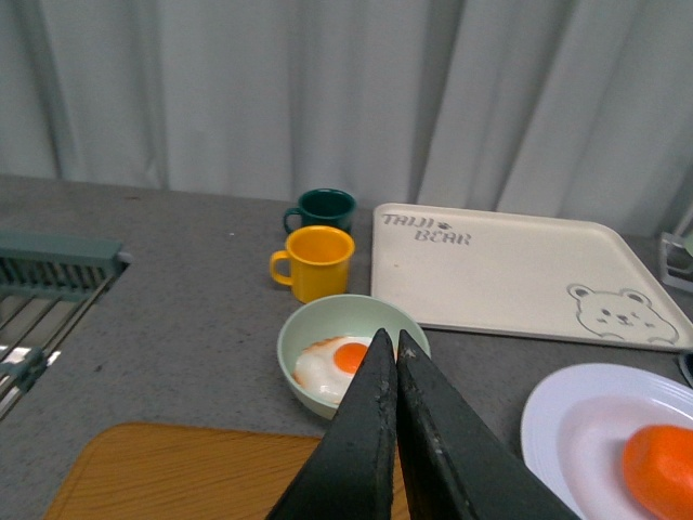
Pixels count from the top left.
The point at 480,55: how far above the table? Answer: It's 24.6 cm up.
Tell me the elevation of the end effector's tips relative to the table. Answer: I'd estimate 26.0 cm.
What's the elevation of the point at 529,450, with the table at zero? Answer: It's 2.4 cm up.
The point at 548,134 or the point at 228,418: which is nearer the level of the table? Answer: It's the point at 228,418.
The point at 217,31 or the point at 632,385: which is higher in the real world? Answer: It's the point at 217,31.
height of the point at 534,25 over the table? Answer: Its height is 28.2 cm.
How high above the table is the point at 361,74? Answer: Its height is 20.9 cm.
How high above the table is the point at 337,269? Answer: It's 5.4 cm up.
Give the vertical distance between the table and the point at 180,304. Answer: It's 0.0 cm up.
